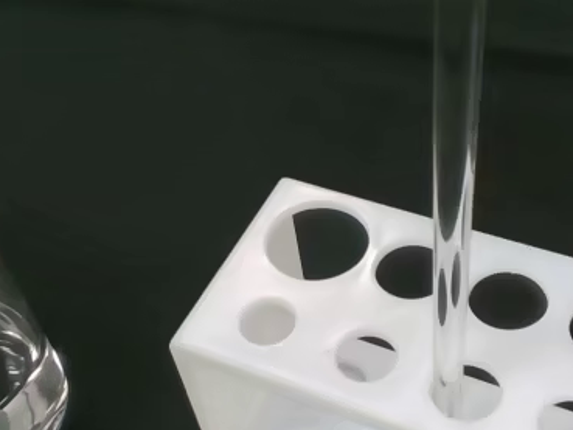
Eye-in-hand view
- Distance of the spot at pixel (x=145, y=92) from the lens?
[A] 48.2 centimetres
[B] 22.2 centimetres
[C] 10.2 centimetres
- [A]
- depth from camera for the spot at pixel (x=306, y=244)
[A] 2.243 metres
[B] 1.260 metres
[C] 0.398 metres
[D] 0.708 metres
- [C]
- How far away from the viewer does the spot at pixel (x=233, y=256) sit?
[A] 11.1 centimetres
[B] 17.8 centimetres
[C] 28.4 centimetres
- [C]
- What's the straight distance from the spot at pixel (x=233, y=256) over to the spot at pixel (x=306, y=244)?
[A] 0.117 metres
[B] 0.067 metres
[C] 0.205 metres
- [A]
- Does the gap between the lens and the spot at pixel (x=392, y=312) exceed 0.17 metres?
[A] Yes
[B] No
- [A]
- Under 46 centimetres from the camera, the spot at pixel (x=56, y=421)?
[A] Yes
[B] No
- [A]
